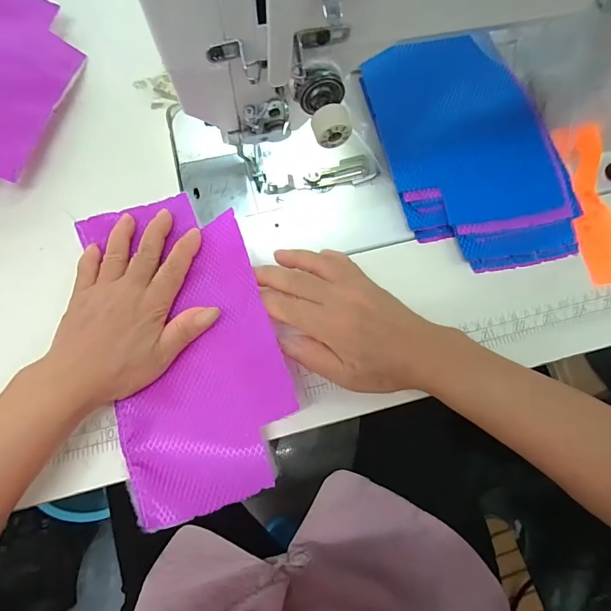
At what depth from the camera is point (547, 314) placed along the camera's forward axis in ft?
0.966

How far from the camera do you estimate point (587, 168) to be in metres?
0.323

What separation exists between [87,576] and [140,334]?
2.134 ft

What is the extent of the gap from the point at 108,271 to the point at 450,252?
0.865 feet

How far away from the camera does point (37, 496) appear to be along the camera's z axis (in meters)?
0.247

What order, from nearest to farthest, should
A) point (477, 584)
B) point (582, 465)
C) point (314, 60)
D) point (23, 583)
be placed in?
point (314, 60) < point (582, 465) < point (477, 584) < point (23, 583)

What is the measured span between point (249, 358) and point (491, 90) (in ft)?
1.000

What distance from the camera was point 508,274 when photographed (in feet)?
0.998

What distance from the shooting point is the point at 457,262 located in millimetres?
306

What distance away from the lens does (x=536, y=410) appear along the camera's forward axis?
0.224 meters

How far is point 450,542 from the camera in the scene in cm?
38.6

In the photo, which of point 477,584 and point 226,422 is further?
point 477,584

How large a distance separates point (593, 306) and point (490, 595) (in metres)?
0.291

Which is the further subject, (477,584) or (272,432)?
(477,584)

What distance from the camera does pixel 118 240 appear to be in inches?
11.45

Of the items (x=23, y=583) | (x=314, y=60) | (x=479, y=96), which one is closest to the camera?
(x=314, y=60)

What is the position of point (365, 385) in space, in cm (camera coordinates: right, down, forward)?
(3.8, 5.1, 24.2)

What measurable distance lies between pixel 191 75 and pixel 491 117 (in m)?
0.266

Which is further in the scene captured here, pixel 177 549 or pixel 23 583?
pixel 23 583

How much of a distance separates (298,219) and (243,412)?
6.40 inches

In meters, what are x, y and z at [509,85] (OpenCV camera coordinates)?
(0.173, -0.187, 0.323)

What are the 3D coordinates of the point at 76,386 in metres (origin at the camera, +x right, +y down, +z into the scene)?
(-0.137, 0.049, 0.228)

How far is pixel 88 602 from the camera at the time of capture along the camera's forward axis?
0.623 m
